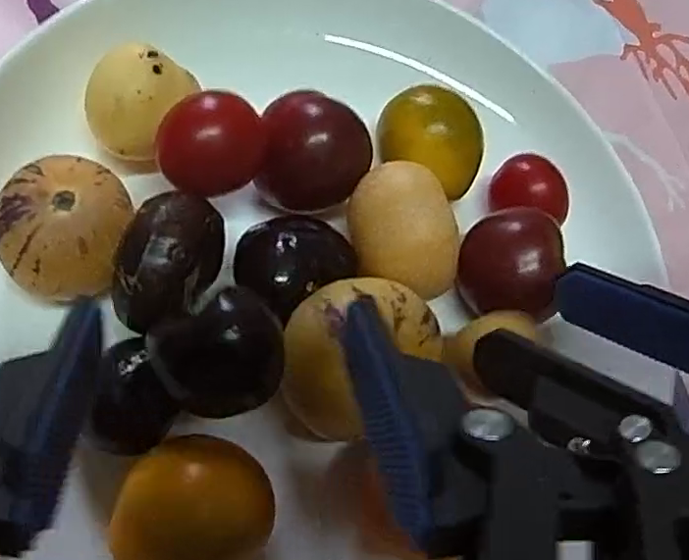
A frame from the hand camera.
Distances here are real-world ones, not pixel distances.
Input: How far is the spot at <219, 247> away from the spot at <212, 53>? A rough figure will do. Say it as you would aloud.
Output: nine centimetres
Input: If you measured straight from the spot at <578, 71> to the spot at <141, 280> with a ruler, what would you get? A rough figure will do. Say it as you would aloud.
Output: twenty-six centimetres
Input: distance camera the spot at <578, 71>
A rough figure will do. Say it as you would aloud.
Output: thirty centimetres
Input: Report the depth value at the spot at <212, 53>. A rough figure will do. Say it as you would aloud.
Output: twenty-one centimetres
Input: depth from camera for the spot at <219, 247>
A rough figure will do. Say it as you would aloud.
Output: sixteen centimetres
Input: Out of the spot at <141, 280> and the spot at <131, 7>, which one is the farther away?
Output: the spot at <131, 7>
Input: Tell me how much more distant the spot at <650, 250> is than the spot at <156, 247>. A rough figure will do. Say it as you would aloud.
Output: seven centimetres
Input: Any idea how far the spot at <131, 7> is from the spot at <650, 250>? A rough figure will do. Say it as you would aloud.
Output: twenty-two centimetres
